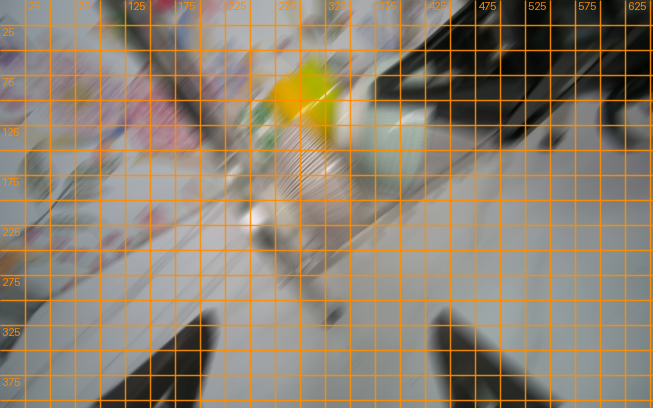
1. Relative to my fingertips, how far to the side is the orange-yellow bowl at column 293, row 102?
Left: 3.0cm.
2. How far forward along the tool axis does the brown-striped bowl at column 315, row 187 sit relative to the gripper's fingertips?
8.6cm.
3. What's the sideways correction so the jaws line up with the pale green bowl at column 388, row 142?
Right: 4.7cm.
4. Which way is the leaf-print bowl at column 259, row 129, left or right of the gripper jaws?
Left.
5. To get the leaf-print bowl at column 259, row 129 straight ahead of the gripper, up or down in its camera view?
Up.
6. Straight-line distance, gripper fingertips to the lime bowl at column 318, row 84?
23.5cm.
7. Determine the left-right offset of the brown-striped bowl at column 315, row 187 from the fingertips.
Left: 0.4cm.
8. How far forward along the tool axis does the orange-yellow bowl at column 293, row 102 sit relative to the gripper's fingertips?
21.0cm.
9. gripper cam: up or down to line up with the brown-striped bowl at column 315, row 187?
Up.
